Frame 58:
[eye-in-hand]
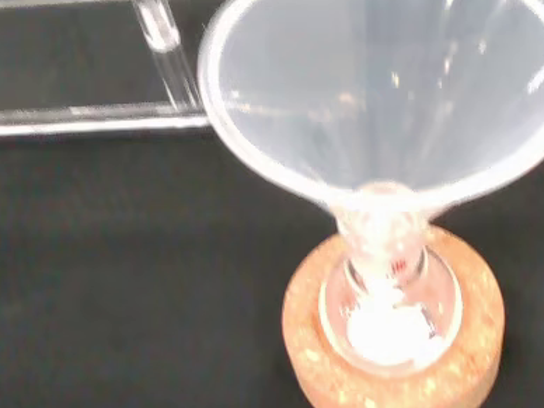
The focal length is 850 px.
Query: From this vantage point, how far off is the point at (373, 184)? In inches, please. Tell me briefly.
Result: Approximately 9.8 inches.
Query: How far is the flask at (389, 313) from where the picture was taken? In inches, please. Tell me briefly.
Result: Looks like 11.0 inches.
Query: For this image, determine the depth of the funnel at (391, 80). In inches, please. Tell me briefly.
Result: 9.5 inches.
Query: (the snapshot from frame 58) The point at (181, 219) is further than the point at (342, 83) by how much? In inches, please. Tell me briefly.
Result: Looks like 5.3 inches.
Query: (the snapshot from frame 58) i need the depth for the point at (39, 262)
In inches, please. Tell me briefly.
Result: Depth: 14.6 inches.
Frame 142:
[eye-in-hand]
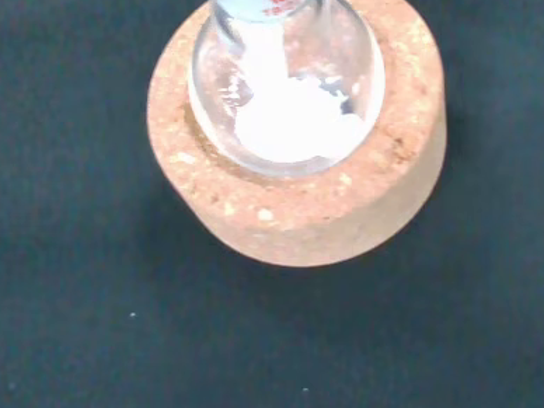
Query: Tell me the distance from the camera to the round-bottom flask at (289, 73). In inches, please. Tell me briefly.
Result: The camera is 7.9 inches from the round-bottom flask at (289, 73).
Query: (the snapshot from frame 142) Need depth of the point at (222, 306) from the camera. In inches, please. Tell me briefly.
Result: 9.3 inches from the camera.
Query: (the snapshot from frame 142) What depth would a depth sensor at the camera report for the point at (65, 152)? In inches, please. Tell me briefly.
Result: Depth: 10.5 inches.
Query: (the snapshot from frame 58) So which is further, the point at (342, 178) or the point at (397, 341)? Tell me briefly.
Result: The point at (397, 341) is more distant.
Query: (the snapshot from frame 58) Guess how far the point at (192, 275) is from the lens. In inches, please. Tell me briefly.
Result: 14.0 inches from the camera.
